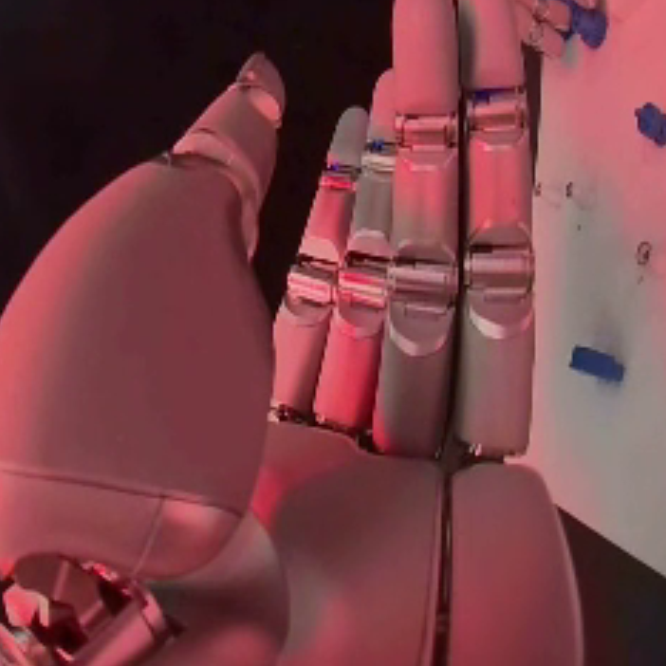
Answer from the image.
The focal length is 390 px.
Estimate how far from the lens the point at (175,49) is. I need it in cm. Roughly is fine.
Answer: About 52 cm from the camera.
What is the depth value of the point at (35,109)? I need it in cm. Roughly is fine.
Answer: Approximately 52 cm.
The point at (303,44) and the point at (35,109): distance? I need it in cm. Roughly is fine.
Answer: ~52 cm
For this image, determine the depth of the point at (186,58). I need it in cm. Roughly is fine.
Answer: 53 cm.
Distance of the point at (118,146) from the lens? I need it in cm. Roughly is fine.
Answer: I'd estimate 53 cm.
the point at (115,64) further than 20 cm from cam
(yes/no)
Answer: yes
